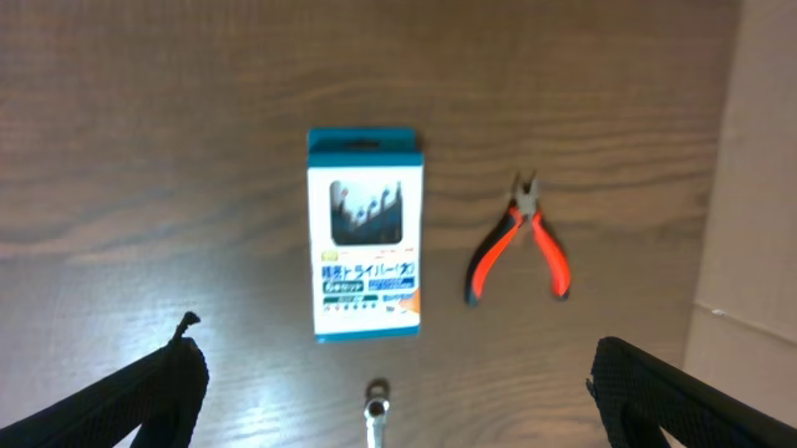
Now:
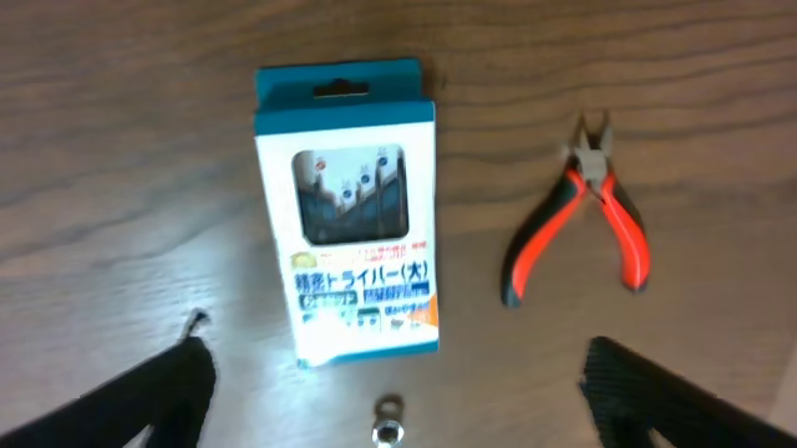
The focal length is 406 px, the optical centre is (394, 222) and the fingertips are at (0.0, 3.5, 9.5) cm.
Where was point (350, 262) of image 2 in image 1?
[361, 258]
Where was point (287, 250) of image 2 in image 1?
[318, 248]
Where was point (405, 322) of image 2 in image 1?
[396, 309]
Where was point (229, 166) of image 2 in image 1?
[279, 190]
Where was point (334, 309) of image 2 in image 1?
[346, 294]
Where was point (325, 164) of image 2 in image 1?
[348, 192]
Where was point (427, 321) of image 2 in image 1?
[412, 309]
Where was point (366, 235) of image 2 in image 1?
[373, 241]
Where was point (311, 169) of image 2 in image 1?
[338, 195]
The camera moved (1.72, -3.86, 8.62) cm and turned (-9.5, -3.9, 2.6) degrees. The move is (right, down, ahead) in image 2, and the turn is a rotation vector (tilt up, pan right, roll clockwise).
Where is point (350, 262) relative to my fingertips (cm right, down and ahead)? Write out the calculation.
Same point in image 1: (361, 258)
Lens distortion: small
Corrected for the turn = (361, 258) rotated by (9.5, 3.9, -2.6) degrees = (389, 191)
Disparity in y = 191 - 262 = -71 px
Pixels from centre = 191 - 222 = -31 px
Depth = (focal length * move down - pixels from centre * move ahead) / disparity = (406 * (-3.86) - (-31) * 8.62) / (-71) = (-1567.16 - (-267.22)) / (-71) = -1299.94 / (-71) = 18.3 cm
Right of the camera = (x - centre x) * depth / focal length = (350 - 394) * 18.3 / 406 = -2.0 cm
Down from the camera = (y - centre y) * depth / focal length = (262 - 222) * 18.3 / 406 = 1.8 cm
From the fingertips = (right, down, depth) - fingertips = (-2.0, 1.8, 18.3) - (0.0, 3.5, 9.5) = (-2.0, -1.7, 8.8) cm
Is that point where the fingertips would close? no
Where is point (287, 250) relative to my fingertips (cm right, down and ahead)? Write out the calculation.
Same point in image 1: (318, 248)
Lens distortion: small
Corrected for the turn = (318, 248) rotated by (9.5, 3.9, -2.6) degrees = (346, 183)
Disparity in y = 183 - 250 = -67 px
Pixels from centre = 183 - 222 = -39 px
Depth = (focal length * move down - pixels from centre * move ahead) / disparity = (406 * (-3.86) - (-39) * 8.62) / (-67) = (-1567.16 - (-336.18)) / (-67) = -1230.98 / (-67) = 18.4 cm
Right of the camera = (x - centre x) * depth / focal length = (287 - 394) * 18.4 / 406 = -4.8 cm
Down from the camera = (y - centre y) * depth / focal length = (250 - 222) * 18.4 / 406 = 1.3 cm
From the fingertips = (right, down, depth) - fingertips = (-4.8, 1.3, 18.4) - (0.0, 3.5, 9.5) = (-4.8, -2.2, 8.9) cm
Is that point where the fingertips would close? no
